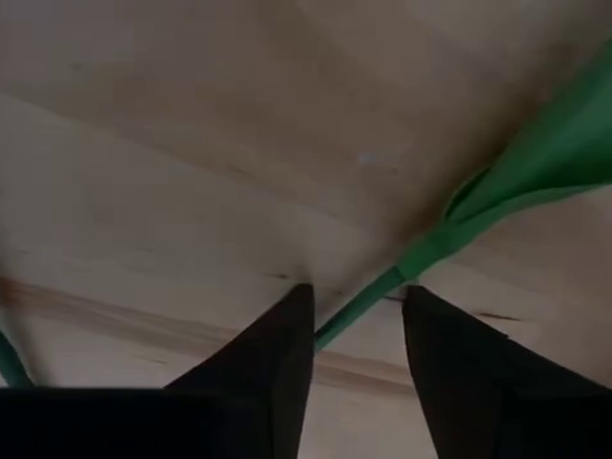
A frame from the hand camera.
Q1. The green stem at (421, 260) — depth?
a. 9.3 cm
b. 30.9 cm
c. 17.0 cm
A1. a

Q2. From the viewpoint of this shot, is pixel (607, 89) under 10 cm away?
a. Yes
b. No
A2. a

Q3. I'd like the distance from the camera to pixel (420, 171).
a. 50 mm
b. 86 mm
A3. b

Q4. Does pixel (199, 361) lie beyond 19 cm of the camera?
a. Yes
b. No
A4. b

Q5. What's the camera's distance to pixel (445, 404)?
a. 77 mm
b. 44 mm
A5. a

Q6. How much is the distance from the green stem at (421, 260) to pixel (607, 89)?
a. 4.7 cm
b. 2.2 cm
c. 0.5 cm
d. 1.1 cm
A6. a

